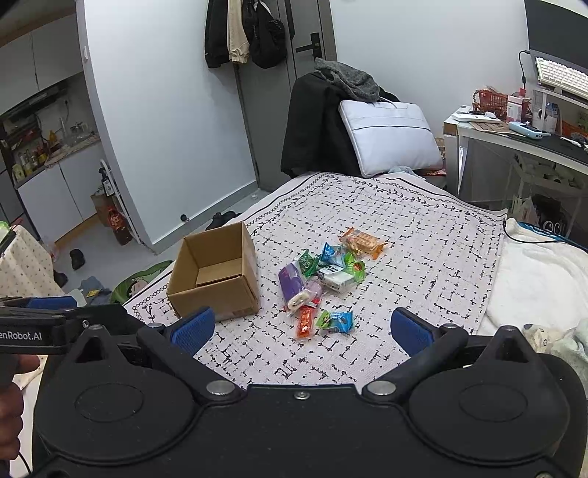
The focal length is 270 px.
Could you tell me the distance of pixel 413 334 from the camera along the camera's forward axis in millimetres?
106

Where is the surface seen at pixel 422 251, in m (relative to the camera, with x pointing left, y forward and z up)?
(-0.258, 0.551, -0.020)

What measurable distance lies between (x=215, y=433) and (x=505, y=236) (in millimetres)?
709

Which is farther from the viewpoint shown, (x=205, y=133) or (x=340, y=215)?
(x=205, y=133)

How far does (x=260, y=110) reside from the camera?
1.625 meters

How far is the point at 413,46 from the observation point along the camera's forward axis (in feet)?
2.818

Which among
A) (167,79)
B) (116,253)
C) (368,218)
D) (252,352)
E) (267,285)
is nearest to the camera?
(252,352)

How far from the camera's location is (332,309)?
480 millimetres

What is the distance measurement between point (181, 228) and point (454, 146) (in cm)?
152.9

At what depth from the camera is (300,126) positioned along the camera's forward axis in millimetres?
882

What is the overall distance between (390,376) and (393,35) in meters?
1.287

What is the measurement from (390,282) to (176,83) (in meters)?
1.550

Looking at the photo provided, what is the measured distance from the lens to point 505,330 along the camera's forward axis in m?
0.071

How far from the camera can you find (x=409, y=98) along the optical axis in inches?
40.10

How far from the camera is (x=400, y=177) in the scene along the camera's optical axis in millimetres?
786

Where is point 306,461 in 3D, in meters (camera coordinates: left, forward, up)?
(-0.001, 0.036, -0.038)

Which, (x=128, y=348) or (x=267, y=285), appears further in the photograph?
(x=267, y=285)

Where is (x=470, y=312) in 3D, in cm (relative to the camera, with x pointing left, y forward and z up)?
(-29.9, 41.0, -12.4)

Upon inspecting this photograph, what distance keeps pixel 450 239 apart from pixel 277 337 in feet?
1.416

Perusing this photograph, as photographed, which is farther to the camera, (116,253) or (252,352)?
(116,253)

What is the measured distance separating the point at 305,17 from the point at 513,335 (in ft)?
5.058

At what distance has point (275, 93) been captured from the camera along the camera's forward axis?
4.821ft

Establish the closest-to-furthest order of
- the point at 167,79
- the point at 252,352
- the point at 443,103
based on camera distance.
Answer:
the point at 252,352
the point at 443,103
the point at 167,79
